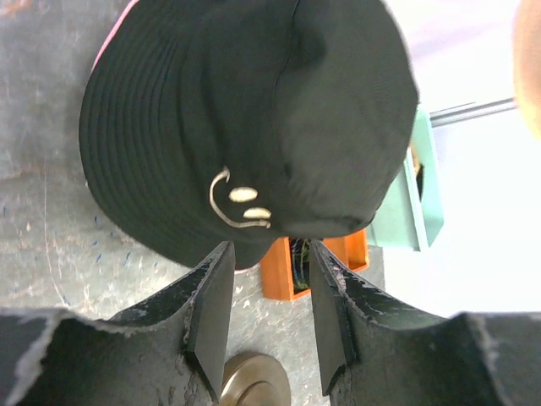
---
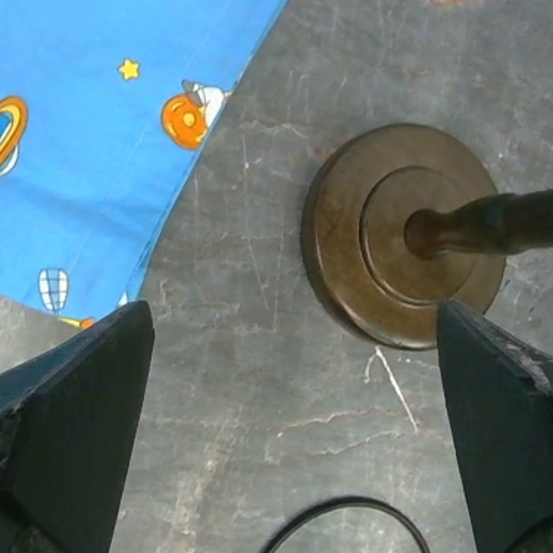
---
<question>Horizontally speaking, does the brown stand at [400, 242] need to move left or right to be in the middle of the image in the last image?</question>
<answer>left</answer>
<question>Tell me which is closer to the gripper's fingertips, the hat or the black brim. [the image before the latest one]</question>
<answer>the hat</answer>
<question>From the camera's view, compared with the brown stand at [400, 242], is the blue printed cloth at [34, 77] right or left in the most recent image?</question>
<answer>left</answer>
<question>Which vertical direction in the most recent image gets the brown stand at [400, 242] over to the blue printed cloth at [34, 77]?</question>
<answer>up</answer>
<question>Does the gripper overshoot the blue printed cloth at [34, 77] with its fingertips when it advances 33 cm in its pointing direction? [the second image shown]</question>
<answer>yes</answer>
